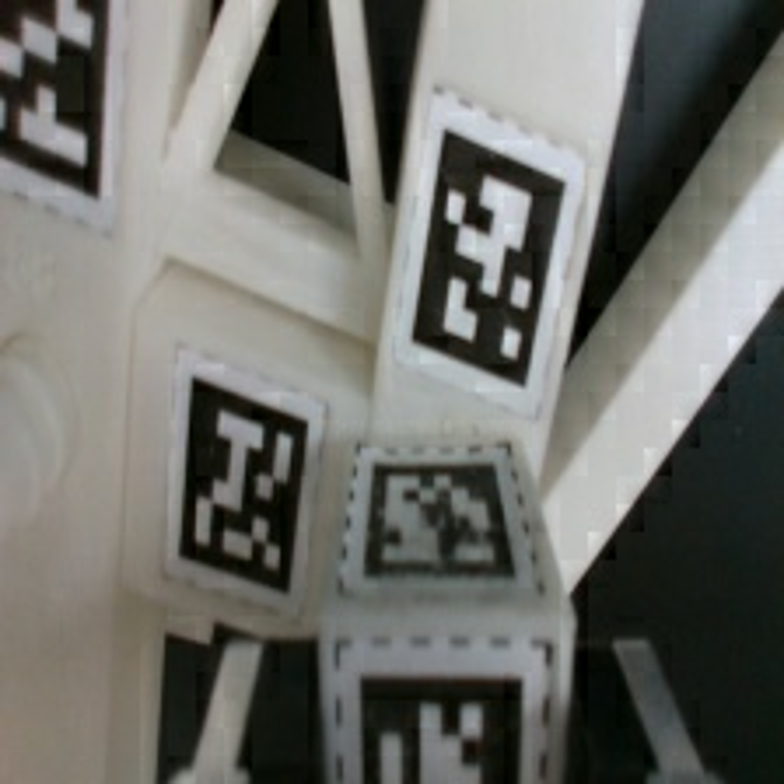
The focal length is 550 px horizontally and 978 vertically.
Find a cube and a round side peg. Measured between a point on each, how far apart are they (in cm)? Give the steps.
Cube: pixel (446, 621), depth ≈ 6.6 cm
Round side peg: pixel (36, 397), depth ≈ 9.3 cm
Gap across the image ≈ 6.8 cm
Depth gap = 9.3 - 6.6 = 2.7 cm
Straight-line distance = sqrt(gap across the image^2 + depth gap^2) = sqrt(6.8^2 + 2.7^2) = 7.3 cm
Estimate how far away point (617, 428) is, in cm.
17.2
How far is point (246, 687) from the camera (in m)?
0.074
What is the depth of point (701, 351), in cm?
16.7
